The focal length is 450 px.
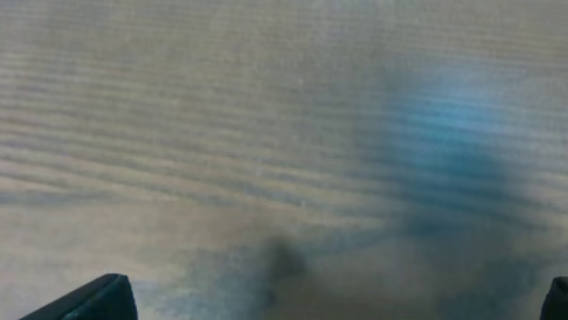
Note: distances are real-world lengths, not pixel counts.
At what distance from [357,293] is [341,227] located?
2.7 cm

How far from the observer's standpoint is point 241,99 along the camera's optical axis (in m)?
0.217

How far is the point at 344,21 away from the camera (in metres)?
0.232

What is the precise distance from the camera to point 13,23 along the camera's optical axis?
254 millimetres

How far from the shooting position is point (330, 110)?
20.9 centimetres

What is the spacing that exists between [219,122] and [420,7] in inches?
4.85

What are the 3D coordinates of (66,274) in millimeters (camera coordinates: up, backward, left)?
(-46, -190, 86)

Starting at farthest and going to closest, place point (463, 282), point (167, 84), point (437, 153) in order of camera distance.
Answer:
point (167, 84), point (437, 153), point (463, 282)

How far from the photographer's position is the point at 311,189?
0.193 meters

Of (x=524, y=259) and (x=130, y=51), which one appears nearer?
(x=524, y=259)

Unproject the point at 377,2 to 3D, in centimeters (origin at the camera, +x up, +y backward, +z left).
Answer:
(8.6, -23.5, -5.1)

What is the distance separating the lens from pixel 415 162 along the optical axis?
0.633 ft

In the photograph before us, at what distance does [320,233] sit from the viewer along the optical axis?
0.184 meters

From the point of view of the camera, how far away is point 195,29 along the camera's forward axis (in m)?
0.239

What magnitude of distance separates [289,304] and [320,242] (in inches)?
1.05

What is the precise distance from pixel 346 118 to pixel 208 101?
67 mm

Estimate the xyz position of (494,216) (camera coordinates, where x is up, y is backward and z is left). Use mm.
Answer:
(-24, -178, -88)

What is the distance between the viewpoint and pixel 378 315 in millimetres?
168

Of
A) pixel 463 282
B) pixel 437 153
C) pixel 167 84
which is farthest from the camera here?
pixel 167 84

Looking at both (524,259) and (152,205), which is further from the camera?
(152,205)

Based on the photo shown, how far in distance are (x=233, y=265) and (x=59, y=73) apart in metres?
0.137

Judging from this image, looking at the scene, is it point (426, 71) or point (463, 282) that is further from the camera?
point (426, 71)

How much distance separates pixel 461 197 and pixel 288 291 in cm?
8.2
